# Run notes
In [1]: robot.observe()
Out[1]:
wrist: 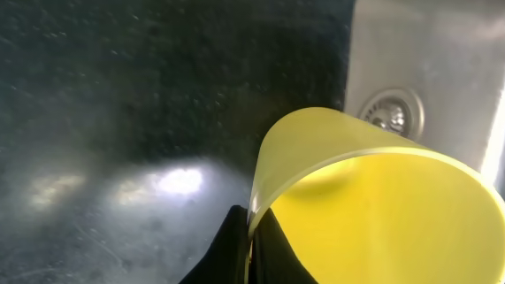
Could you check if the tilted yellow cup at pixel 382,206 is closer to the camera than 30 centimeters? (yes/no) yes
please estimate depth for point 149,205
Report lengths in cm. 14.9
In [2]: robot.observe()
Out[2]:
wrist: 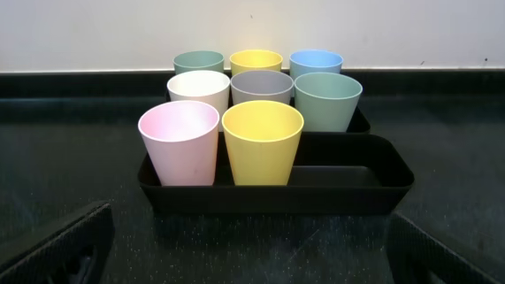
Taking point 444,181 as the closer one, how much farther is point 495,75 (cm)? 15.9
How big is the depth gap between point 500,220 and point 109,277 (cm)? 6.0
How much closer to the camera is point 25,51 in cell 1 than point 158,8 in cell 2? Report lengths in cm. 30.5
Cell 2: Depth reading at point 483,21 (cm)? 45.5
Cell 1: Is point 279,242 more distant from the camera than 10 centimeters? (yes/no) no
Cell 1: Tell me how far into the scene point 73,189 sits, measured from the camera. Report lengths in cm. 13.5
